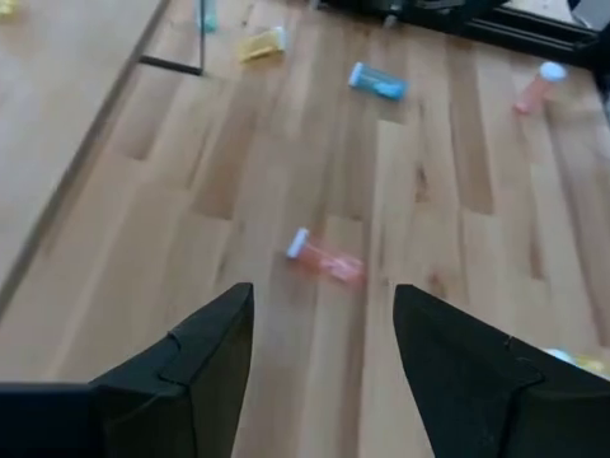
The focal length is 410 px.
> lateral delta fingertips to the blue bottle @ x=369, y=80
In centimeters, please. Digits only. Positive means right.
+7.6
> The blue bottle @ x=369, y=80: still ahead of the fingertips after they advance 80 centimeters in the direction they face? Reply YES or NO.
NO
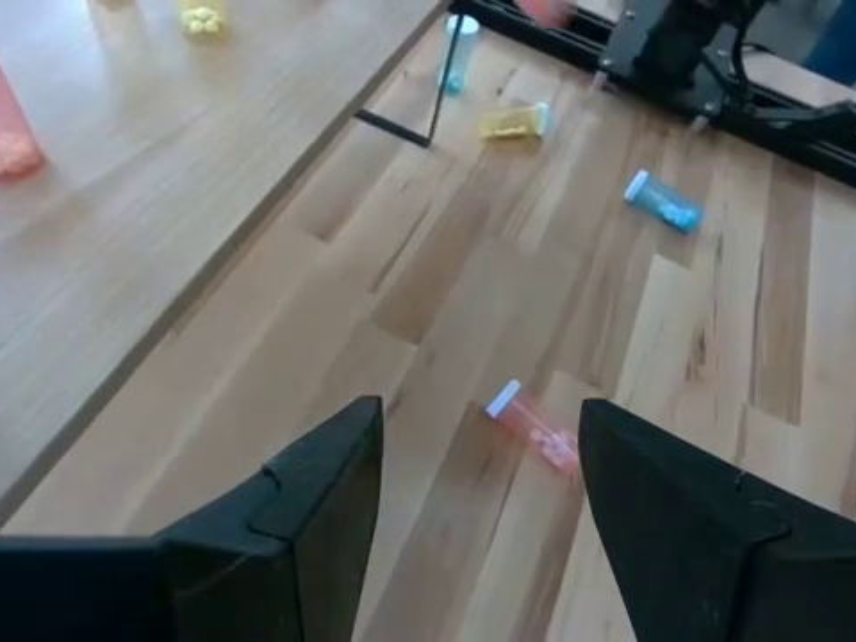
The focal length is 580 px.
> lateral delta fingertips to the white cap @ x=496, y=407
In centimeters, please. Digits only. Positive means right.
+2.3
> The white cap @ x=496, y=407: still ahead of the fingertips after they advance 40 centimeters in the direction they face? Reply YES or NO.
NO
